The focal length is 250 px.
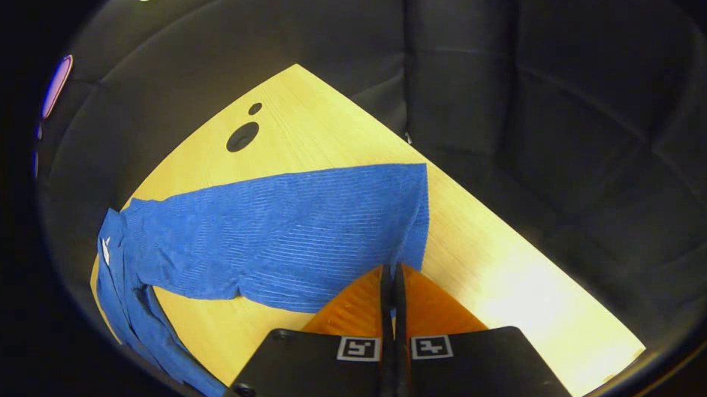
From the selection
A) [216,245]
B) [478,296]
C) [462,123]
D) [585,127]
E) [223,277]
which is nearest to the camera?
[478,296]

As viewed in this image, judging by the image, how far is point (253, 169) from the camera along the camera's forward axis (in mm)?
239

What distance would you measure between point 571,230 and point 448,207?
51.2 cm

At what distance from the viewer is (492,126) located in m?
0.458

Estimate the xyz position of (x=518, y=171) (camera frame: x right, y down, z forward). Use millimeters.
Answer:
(396, -67, 479)

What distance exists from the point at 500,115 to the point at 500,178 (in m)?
0.200

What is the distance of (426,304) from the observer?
98 mm

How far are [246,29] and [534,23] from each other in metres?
0.464

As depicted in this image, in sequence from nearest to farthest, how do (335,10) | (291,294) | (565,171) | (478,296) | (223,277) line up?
(478,296)
(291,294)
(223,277)
(335,10)
(565,171)

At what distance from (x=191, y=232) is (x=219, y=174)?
85mm

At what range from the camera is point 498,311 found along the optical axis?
115 millimetres

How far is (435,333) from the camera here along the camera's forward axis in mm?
75

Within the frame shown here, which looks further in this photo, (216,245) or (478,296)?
(216,245)

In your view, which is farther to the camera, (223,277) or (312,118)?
(312,118)

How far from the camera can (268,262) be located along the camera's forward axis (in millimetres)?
180

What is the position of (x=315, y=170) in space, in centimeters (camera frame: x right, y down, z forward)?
(-3.4, -2.8, 21.2)

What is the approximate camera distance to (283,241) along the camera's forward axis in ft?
0.615

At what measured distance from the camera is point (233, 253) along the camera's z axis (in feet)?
0.643

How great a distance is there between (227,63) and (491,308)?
478mm

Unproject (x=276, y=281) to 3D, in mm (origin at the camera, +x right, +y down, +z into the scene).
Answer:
(-60, 72, 167)

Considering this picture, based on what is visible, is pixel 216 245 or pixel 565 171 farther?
pixel 565 171

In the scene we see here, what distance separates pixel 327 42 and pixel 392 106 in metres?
0.282

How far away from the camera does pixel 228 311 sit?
0.549 feet
